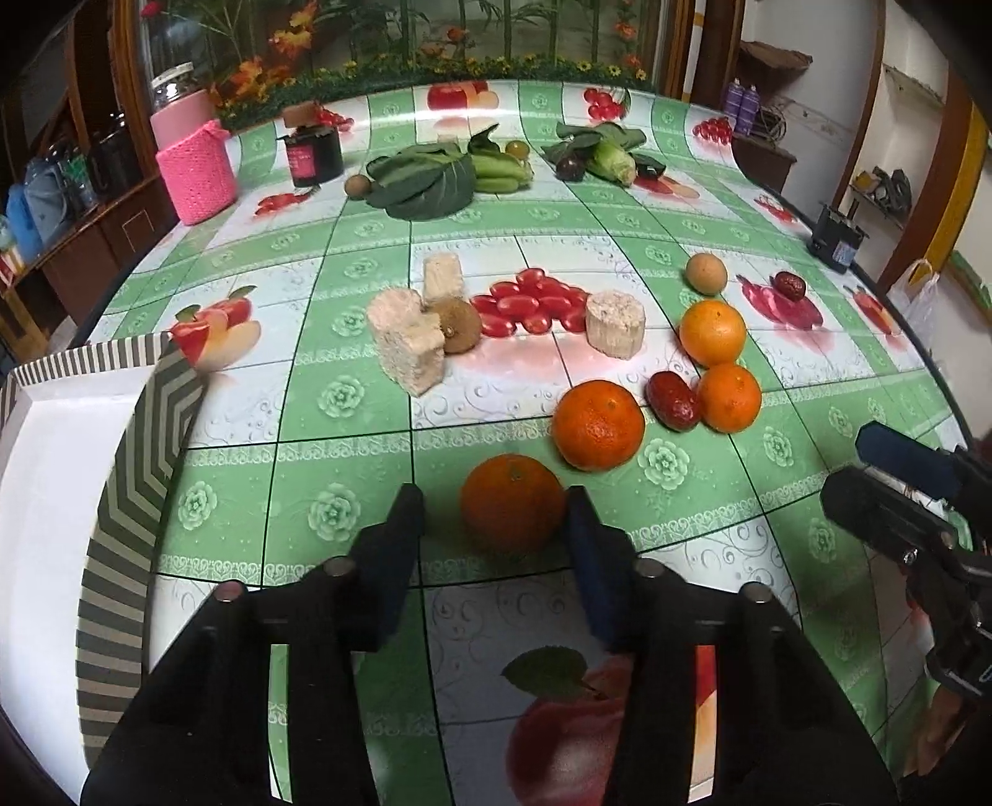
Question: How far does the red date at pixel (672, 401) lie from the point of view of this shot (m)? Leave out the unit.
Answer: 0.142

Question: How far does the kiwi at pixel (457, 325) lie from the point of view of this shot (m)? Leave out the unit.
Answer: 0.157

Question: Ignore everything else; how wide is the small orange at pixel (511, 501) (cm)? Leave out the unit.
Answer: 3.1

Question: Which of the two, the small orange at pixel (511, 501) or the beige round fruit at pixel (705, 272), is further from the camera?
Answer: beige round fruit

